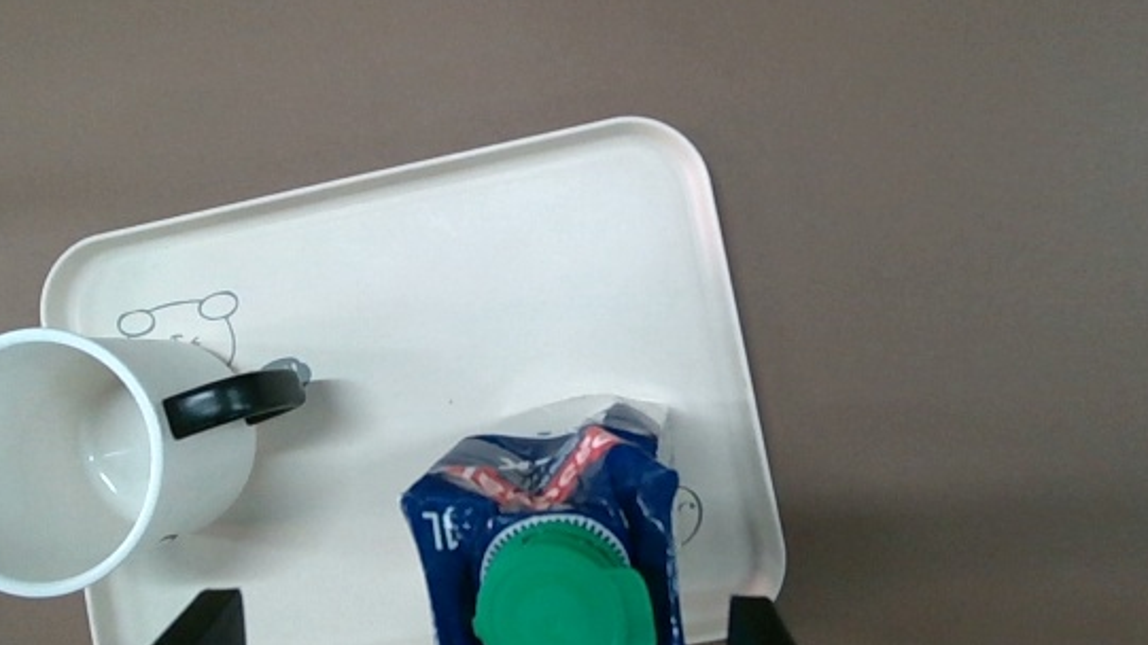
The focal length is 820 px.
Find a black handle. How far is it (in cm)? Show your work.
Location: (257, 397)
Edge pixels: (167, 421), (302, 383)
Span in the image = sqrt((302 - 167)^2 + (421 - 383)^2) = 140 px
Real span ≈ 5.4 cm
Distance = focal length * real span / span in the image = 820 * 5.4 / 140 = 31.6 cm
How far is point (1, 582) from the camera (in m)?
0.296
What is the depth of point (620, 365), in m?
0.354
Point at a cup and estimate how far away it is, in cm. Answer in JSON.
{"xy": [73, 450], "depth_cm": 37.2}
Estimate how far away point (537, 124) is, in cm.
36.4
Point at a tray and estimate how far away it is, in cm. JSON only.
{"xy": [455, 293], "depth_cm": 36.5}
